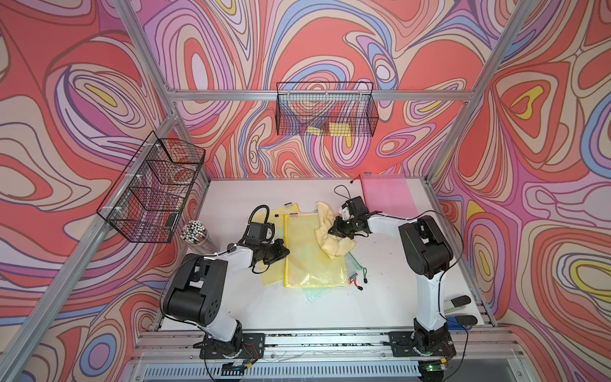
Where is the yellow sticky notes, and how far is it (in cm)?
(336, 130), 84.5 cm
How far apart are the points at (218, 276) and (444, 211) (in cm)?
110.0
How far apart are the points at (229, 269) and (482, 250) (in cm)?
92.6
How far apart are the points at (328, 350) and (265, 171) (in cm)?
85.2
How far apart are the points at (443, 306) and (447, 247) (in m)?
0.18
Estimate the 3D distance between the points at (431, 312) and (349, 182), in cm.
72.2
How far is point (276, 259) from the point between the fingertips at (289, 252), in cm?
10.0
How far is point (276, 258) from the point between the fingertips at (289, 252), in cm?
10.2
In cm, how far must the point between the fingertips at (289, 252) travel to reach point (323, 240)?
15.1
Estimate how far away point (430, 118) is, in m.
1.02
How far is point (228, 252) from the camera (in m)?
0.58
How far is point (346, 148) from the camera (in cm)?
113.7
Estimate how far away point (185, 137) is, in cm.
103.7
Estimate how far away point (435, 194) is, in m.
1.22
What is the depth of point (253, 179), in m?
1.27
